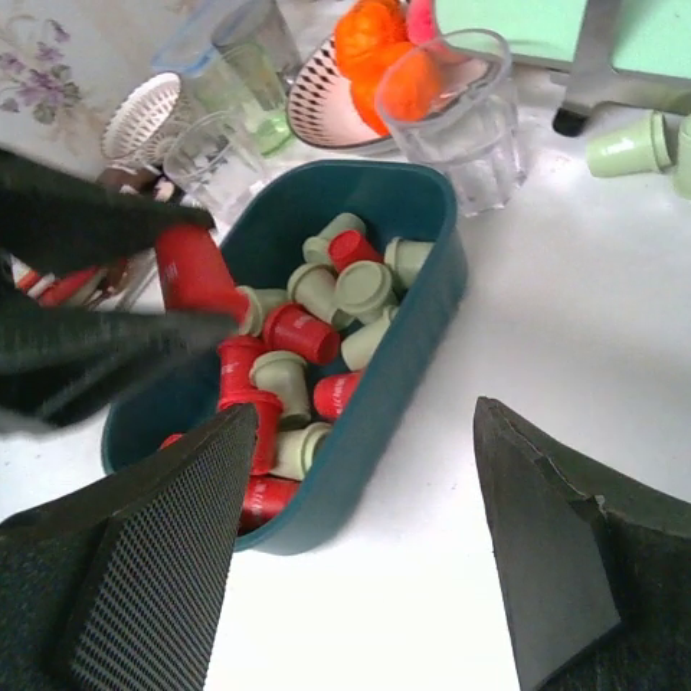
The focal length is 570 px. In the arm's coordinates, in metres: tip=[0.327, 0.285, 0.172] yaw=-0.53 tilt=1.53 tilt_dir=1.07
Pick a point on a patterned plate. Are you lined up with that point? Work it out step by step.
Patterned plate: at (323, 115)
Spot straight below the gripper: (500, 571)
Error right in the picture ≈ -0.095 m
Error up in the picture ≈ 0.393 m
Picture right, in the arm's axes = (cos(yaw), sin(yaw)) = (cos(-0.53), sin(-0.53)) = (0.863, -0.506)
Picture up, in the arm's axes = (-sin(yaw), cos(yaw)) = (0.506, 0.863)
Move = error right × picture right + error up × picture up = -0.095 × (0.863, -0.506) + 0.393 × (0.506, 0.863) = (0.117, 0.387) m
Goal = tip + move = (0.327, 0.285) + (0.117, 0.387) = (0.444, 0.672) m
Distance to move = √(0.117² + 0.387²) = 0.404 m
Lined up (within 0.02 m)? 0.404 ≥ 0.02, so no
